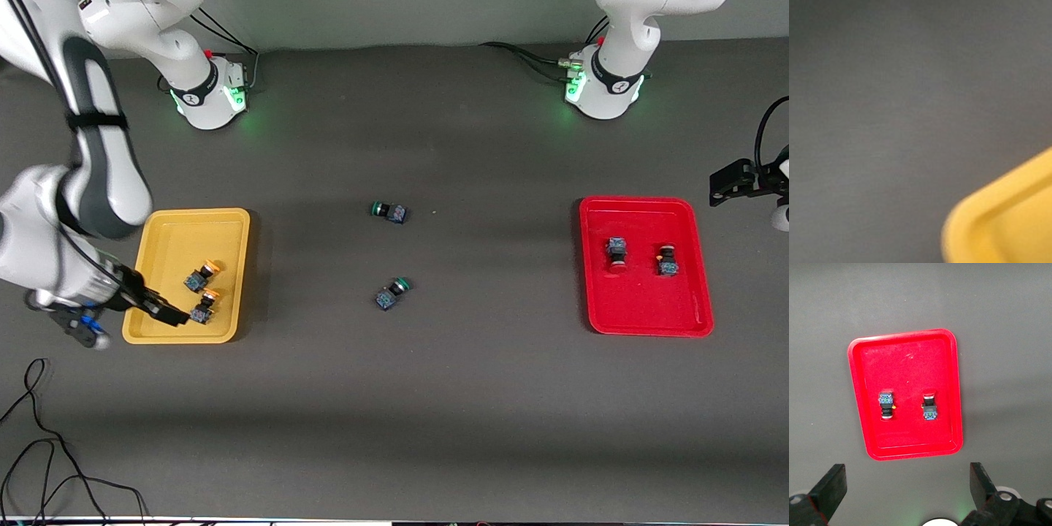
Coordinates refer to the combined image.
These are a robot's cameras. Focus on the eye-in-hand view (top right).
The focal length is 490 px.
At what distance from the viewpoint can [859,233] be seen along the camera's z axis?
14.92 inches

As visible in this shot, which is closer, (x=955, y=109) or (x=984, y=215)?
(x=984, y=215)

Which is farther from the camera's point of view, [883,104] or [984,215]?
[883,104]

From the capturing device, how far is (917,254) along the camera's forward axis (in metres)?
0.366

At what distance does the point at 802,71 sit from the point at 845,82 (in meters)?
0.034

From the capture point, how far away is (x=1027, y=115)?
33.1cm

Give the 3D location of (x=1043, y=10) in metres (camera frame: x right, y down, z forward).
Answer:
(0.081, -0.078, 0.322)

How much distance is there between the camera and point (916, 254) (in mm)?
366

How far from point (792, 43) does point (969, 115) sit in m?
0.140

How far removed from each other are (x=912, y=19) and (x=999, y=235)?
0.162 m

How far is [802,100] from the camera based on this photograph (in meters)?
0.383

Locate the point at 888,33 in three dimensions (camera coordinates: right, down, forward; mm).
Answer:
(-21, -67, 357)

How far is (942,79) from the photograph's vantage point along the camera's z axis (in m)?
0.347

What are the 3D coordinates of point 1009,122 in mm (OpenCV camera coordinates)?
(61, -6, 335)

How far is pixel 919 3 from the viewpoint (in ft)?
1.141

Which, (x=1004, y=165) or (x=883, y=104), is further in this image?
(x=883, y=104)

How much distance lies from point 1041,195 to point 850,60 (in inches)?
6.53

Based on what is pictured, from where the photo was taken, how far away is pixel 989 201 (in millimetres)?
312

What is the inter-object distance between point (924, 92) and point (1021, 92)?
2.66 inches

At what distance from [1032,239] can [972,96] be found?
0.109 m

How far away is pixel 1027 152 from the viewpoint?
13.11 inches
